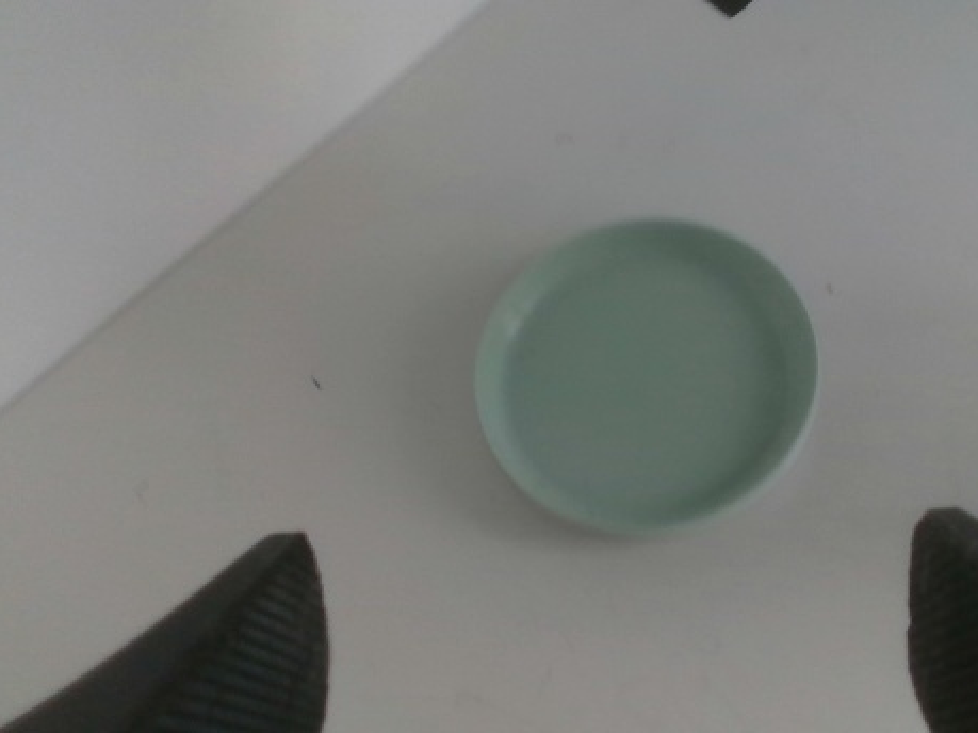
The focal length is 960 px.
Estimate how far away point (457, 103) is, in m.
0.704
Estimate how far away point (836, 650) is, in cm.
45.9
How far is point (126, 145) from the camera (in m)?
0.566
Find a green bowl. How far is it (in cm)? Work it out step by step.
Position in the image: (648, 371)
Edge pixels: (484, 428), (810, 320)
Size in pixels = √((810 − 484)² + (428 − 320)²) = 343 px
Real size ≈ 19.1 cm
Depth = focal length × real size ÷ size in pixels = 960 × 19.1 ÷ 343 = 53.5 cm
